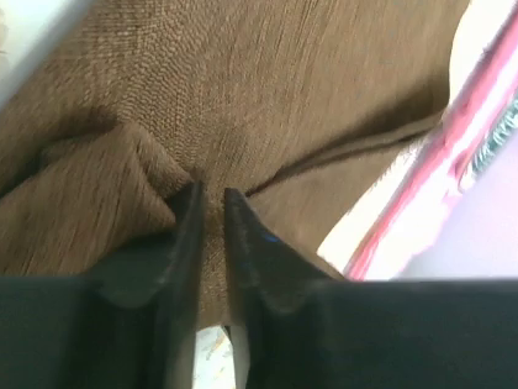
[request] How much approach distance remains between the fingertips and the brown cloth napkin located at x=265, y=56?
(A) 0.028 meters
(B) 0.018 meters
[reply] A
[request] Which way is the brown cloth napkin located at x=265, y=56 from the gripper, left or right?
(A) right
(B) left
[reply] A
